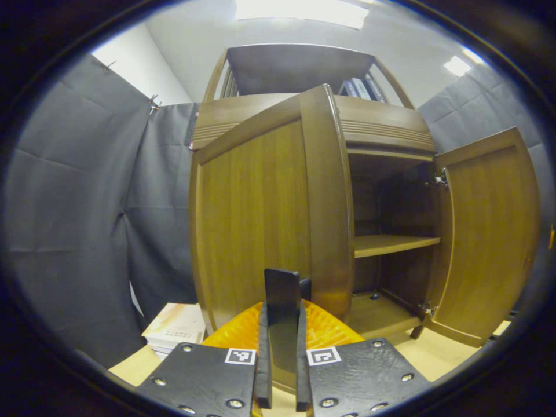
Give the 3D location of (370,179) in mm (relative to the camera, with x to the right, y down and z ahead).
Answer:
(382, -136, 688)

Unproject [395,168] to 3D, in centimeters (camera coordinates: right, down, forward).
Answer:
(36.0, -14.2, 47.3)

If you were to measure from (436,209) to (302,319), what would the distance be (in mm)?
492

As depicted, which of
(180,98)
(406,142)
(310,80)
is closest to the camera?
(406,142)

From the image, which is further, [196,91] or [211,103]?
[196,91]

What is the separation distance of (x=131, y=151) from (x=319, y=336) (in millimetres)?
1263

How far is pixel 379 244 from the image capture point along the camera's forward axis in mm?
416

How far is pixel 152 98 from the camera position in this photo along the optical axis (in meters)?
0.968

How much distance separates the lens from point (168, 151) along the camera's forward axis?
96.3 cm

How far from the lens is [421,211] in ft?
1.430

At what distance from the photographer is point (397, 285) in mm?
554

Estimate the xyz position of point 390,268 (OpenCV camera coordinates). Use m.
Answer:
(0.463, 0.279, 0.628)

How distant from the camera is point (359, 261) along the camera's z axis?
720mm

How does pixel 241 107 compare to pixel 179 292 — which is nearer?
pixel 241 107

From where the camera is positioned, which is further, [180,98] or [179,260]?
[180,98]

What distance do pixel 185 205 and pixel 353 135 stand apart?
92.0 cm

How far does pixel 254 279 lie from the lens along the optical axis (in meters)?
0.181

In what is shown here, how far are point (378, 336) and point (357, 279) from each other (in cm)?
37.2

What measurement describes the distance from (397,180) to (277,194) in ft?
1.948

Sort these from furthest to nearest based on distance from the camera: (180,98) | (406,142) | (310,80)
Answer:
(180,98) → (310,80) → (406,142)

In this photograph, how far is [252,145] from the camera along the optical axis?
0.657 ft

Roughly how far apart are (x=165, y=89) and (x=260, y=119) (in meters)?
2.233

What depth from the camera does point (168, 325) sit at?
403mm
